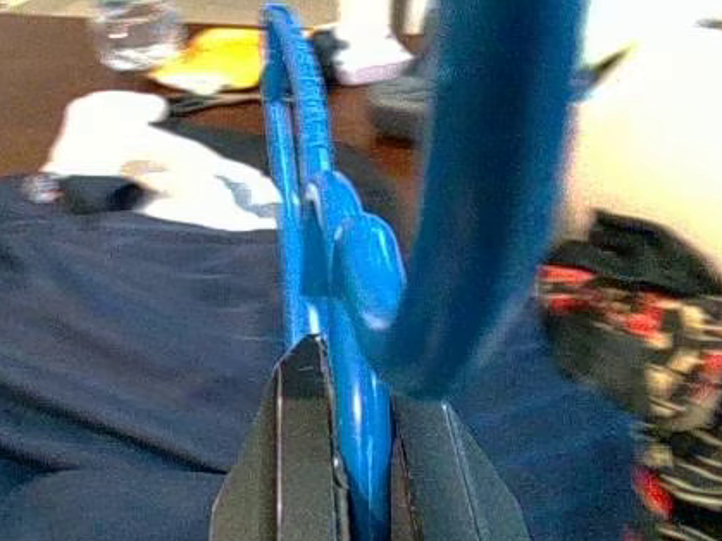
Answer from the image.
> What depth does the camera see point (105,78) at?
64.7 cm
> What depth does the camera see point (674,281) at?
64.6 cm
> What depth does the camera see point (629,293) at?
67.7 cm
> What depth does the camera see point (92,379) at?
26.2 cm
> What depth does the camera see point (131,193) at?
35.1 cm
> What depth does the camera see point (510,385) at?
31.7 cm
